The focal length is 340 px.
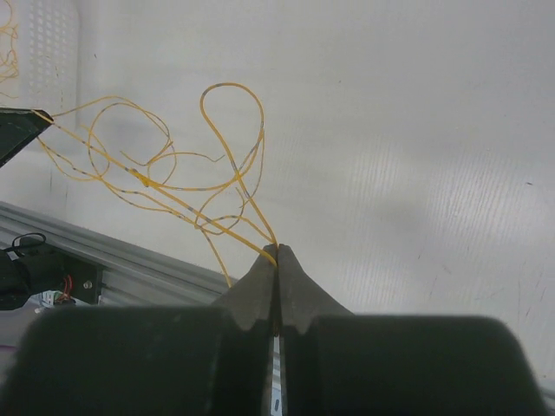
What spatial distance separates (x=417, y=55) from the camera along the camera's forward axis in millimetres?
344

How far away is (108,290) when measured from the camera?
0.545m

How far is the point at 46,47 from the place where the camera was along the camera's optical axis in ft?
1.466

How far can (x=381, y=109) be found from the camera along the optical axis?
36.2cm

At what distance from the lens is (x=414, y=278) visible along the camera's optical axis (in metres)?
0.364

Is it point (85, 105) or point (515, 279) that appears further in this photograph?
point (85, 105)

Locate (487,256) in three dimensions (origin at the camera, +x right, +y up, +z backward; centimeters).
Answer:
(20.9, -4.4, -33.6)

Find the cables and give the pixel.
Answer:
(268,253)

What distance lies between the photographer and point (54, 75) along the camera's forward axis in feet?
1.538

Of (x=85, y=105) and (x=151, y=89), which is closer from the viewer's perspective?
(x=151, y=89)

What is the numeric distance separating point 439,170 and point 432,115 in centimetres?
5.6

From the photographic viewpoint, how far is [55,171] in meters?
0.567

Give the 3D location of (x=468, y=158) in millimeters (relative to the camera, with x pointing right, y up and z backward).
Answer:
(190, 54, -335)

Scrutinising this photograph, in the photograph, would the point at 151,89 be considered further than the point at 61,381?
Yes

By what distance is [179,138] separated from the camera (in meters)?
0.463

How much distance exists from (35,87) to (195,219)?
26.7 centimetres

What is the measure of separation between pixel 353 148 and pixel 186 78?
244mm

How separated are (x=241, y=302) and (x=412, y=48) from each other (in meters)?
0.357
